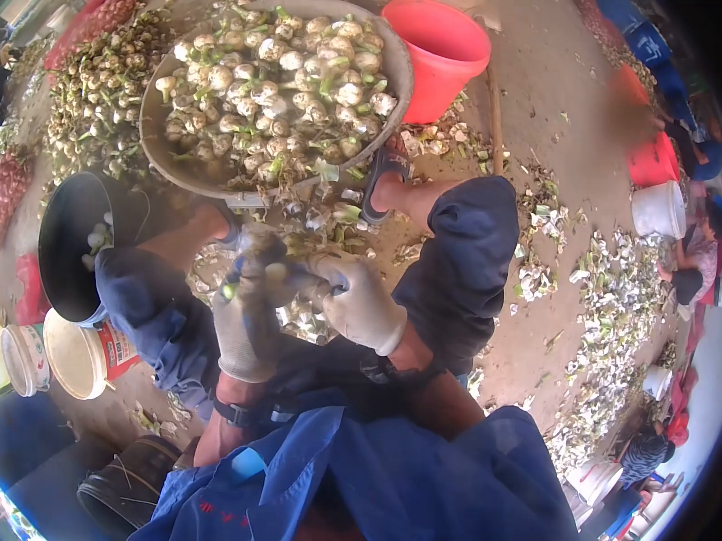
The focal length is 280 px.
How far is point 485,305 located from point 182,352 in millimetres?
452

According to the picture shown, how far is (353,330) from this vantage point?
278 millimetres

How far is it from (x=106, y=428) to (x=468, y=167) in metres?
1.751

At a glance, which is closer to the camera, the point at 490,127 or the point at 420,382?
the point at 420,382

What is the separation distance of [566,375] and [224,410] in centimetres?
137.0

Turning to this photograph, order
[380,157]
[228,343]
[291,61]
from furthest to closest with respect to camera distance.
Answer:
1. [380,157]
2. [291,61]
3. [228,343]

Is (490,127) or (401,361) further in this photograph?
(490,127)

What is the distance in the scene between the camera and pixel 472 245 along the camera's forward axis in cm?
36.7

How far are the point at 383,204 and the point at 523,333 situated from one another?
2.373 ft

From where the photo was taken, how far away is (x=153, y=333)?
12.48 inches

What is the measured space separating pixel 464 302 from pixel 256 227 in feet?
1.825

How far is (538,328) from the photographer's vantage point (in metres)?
0.923

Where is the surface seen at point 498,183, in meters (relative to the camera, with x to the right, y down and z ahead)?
(0.213, -0.130, 0.372)

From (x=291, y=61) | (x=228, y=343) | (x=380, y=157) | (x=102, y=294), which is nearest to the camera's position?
(x=228, y=343)

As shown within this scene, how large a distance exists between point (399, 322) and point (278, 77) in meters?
0.569

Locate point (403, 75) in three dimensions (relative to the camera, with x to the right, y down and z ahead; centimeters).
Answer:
(10.2, -40.3, 47.1)

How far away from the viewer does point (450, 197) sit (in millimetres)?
422

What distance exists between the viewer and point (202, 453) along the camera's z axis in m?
0.269

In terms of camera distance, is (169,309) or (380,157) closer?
(169,309)

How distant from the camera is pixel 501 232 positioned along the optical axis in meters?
0.360

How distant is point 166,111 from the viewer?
17.67 inches

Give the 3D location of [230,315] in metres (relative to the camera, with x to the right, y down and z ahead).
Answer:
(-0.131, 0.047, 0.258)

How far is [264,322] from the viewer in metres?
0.278
